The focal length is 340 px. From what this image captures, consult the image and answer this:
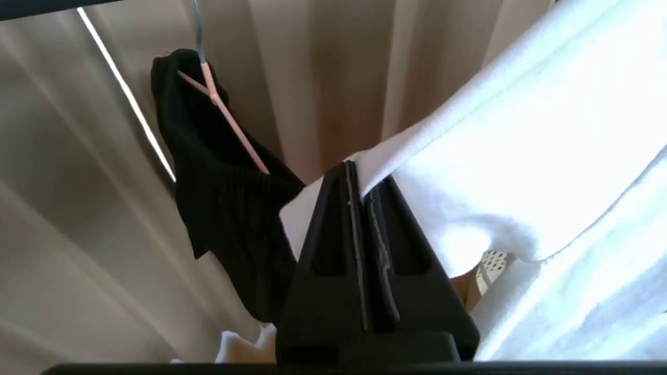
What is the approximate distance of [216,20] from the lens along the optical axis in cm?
44.2

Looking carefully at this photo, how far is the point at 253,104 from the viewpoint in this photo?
554mm

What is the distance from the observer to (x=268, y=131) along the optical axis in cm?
60.3
